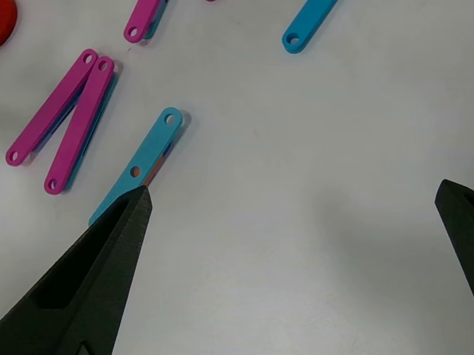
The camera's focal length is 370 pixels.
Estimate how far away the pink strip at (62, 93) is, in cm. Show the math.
Actual size ~ 12.9 cm
Endpoints: (9, 164), (95, 51)
Apparent size = sqrt((95 - 9)**2 + (164 - 51)**2) = 142 px
Depth = focal length * actual size / apparent size = 370 * 12.9 / 142 = 33.6 cm
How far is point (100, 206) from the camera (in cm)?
30.1
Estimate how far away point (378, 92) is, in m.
0.263
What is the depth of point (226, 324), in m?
0.263
